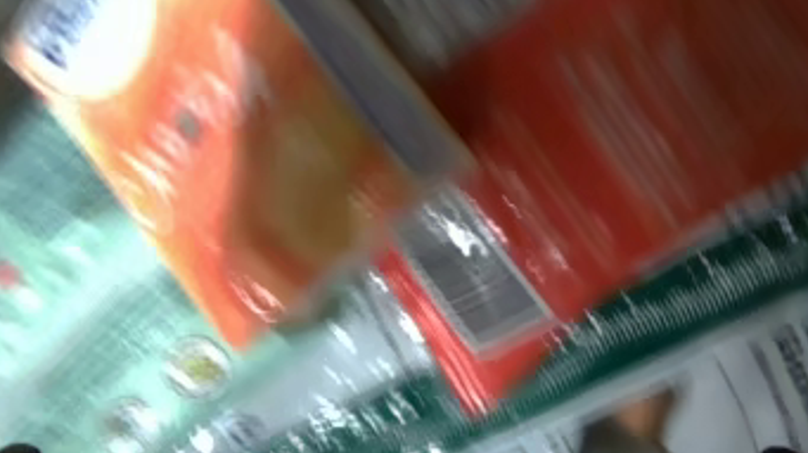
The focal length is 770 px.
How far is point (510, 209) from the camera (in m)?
0.15
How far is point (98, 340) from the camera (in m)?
0.16
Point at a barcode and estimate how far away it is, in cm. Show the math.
Pixel: (470, 278)
Opposite edges: (433, 302), (504, 250)
Span in the image = √((504 − 433)² + (302 − 250)²) = 88 px
Real span ≈ 1.8 cm
Distance = focal length × real span ÷ span in the image = 770 × 1.8 ÷ 88 = 15.8 cm
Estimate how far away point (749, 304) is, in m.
0.17
